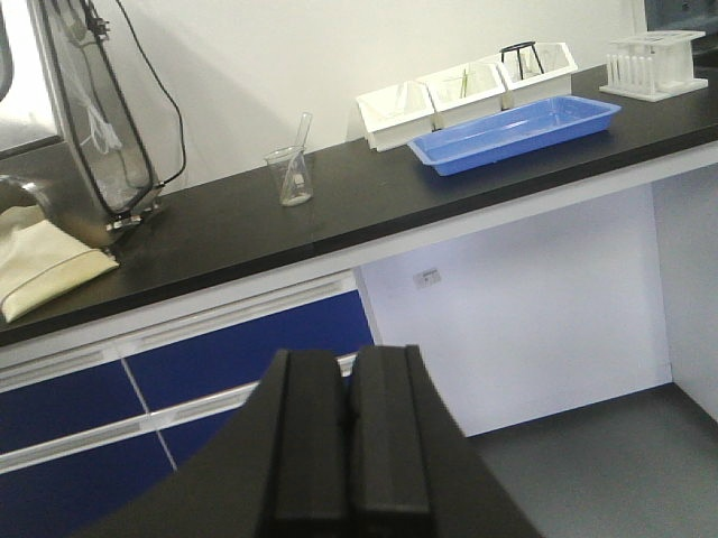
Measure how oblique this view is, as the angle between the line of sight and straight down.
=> 67°
